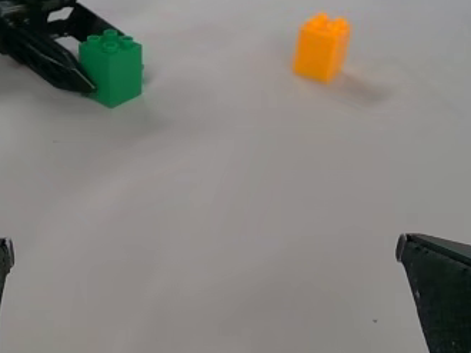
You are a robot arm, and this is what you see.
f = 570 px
the orange cube camera depth: 429 millimetres
the orange cube breadth: 38 millimetres
